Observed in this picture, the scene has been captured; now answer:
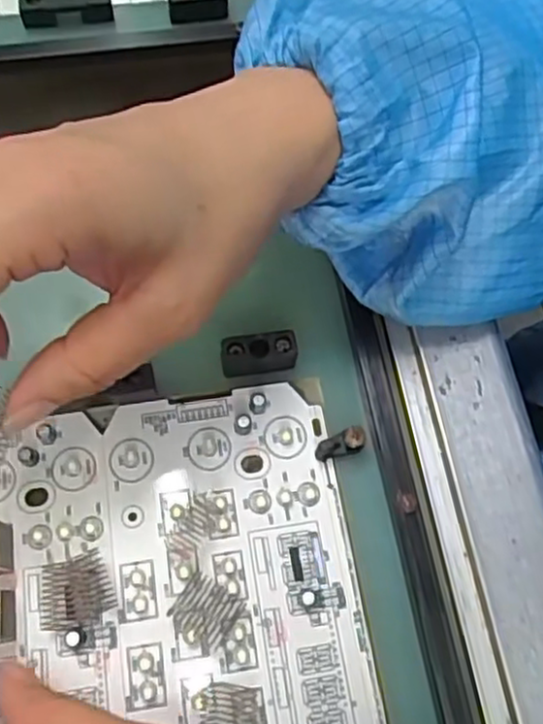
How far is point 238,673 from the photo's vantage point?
0.26 m

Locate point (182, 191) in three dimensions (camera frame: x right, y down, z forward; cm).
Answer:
(-2.4, -4.6, 19.2)

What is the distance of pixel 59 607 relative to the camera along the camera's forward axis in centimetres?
26.3

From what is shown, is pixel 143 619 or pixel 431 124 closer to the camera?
pixel 431 124

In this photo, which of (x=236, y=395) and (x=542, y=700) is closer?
(x=542, y=700)

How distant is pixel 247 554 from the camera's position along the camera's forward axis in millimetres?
274

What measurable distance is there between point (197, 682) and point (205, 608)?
0.02m

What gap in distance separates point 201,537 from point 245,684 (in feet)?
0.17

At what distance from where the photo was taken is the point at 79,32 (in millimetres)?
349

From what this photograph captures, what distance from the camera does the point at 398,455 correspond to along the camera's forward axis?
0.29 m

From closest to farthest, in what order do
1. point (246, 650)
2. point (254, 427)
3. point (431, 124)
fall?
point (431, 124) < point (246, 650) < point (254, 427)

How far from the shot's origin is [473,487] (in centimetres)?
27.9

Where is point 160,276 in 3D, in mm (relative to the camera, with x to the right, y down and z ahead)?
(-31, -24, 197)

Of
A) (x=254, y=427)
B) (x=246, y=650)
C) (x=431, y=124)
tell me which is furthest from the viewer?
(x=254, y=427)

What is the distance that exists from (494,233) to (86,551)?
19.5 cm

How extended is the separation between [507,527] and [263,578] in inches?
3.67

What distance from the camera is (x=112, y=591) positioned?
26.6 centimetres

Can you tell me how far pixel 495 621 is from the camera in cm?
26.3

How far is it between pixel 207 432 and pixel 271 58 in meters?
0.14

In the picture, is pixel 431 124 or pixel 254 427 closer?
pixel 431 124

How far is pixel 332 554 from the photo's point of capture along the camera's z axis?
27.6cm

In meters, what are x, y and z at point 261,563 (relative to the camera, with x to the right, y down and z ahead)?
(-0.004, 0.075, 0.273)

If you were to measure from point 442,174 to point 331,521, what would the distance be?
0.14 meters
